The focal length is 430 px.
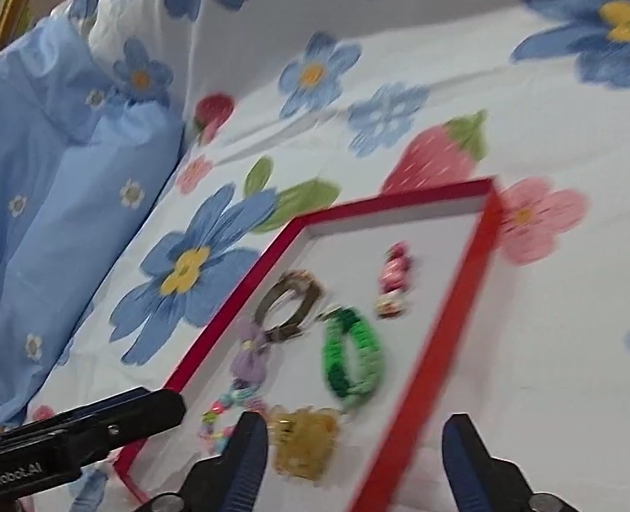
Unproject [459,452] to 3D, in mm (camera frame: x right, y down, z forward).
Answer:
(36, 49, 96)

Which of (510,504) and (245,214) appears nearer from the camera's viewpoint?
(510,504)

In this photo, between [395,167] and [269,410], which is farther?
[395,167]

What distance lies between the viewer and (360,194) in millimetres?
437

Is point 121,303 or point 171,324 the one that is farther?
point 121,303

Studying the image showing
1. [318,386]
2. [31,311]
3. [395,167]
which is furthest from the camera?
[31,311]

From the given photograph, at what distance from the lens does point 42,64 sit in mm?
785

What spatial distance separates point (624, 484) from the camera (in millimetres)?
122

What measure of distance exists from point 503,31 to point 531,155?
0.744ft

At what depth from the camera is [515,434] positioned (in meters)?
0.170

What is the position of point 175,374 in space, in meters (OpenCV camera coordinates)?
(-0.116, 0.094, 0.331)

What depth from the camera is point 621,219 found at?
0.695 ft

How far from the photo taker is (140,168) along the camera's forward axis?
744 millimetres

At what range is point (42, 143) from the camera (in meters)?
0.798

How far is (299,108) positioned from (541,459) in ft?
1.782

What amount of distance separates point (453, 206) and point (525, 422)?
182mm

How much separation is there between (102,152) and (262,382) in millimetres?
663

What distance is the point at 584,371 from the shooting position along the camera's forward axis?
0.561 ft

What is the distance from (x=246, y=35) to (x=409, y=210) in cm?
45.6

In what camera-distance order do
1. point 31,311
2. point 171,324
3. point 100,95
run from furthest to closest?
point 100,95, point 31,311, point 171,324

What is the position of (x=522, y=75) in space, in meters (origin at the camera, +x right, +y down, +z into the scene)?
(0.200, -0.187, 0.368)

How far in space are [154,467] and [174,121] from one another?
67.9 centimetres

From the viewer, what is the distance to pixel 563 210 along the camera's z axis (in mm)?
246
